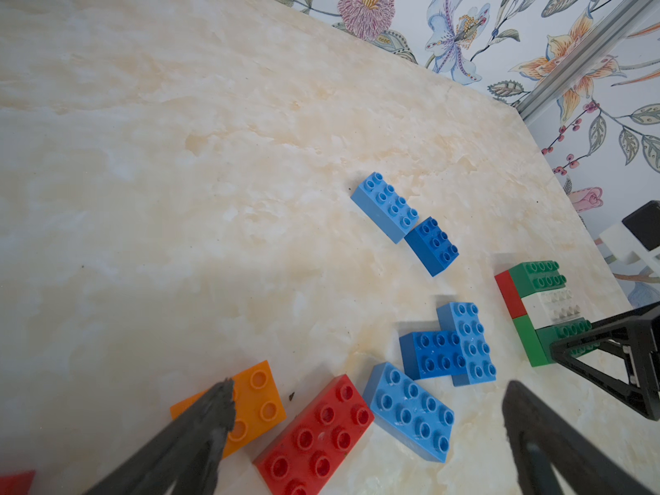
For the light blue brick at (x=407, y=413) and the red brick at (x=316, y=432), the object closer to the fingertips of the gripper is the red brick.
Since the light blue brick at (x=407, y=413) won't move, the orange brick at (x=256, y=402) must go to the right in the image to meet it.
